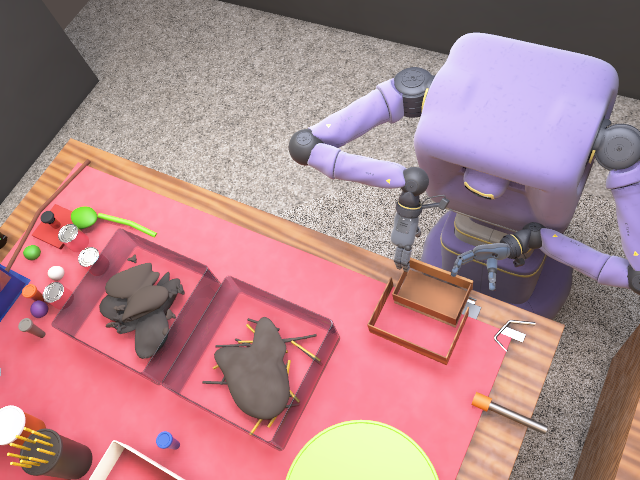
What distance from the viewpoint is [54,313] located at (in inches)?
73.56

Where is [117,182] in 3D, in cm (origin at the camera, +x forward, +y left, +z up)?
(206.8, 68.9, 19.6)

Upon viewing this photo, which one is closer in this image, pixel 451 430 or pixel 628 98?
pixel 451 430

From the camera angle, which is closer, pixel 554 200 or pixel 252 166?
pixel 554 200

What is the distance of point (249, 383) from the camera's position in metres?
1.594

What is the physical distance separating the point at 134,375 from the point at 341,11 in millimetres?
2224

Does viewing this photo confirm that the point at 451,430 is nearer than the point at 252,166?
Yes

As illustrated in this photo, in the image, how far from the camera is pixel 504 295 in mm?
2162

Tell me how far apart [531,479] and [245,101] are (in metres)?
2.187

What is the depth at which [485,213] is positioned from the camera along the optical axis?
169.4 cm

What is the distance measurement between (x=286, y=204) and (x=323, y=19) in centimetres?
113.9

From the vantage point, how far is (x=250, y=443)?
157.4 centimetres

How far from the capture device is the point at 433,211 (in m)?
2.659

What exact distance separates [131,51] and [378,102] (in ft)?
8.034

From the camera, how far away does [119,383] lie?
1.720m

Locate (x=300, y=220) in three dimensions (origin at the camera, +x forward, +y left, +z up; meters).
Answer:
(2.762, 0.089, 0.089)

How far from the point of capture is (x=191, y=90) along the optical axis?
327.4cm

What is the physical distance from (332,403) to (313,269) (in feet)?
1.294

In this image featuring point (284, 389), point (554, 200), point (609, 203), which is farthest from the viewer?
point (609, 203)

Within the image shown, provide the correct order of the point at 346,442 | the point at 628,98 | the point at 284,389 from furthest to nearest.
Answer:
the point at 628,98 > the point at 284,389 > the point at 346,442

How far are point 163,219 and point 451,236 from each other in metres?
0.958

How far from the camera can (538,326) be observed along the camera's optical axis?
1.589 m

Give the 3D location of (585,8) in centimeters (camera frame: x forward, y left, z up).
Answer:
(246.8, -107.9, 94.0)
